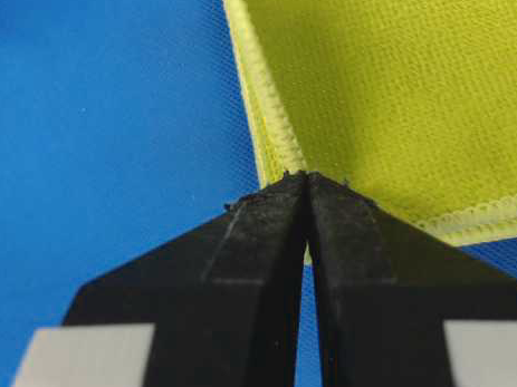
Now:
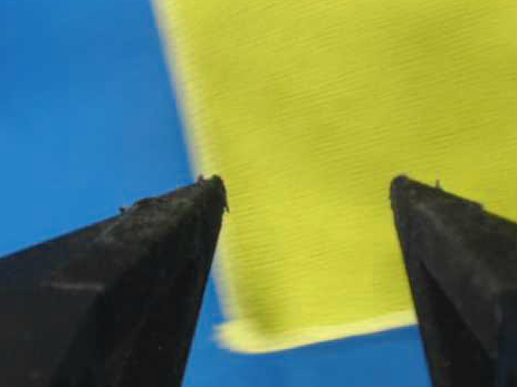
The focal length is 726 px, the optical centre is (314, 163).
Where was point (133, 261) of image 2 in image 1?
on the gripper
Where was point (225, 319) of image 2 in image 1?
hidden
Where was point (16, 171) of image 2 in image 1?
[30, 102]
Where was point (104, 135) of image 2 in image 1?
[120, 59]
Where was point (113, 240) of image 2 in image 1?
on the gripper
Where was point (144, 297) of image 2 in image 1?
on the gripper
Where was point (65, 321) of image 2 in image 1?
on the gripper
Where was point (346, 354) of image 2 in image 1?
hidden
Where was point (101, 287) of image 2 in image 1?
on the gripper
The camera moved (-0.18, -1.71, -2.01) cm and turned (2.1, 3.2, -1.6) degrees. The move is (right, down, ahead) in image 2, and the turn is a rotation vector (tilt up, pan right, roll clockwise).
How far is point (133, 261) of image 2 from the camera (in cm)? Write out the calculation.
In image 1: it moves with the camera, so can't triangulate
Depth by eye ≈ 10.0 cm
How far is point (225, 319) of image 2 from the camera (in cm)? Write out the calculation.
In image 1: hidden, so can't triangulate
Depth by eye ≈ 23.9 cm
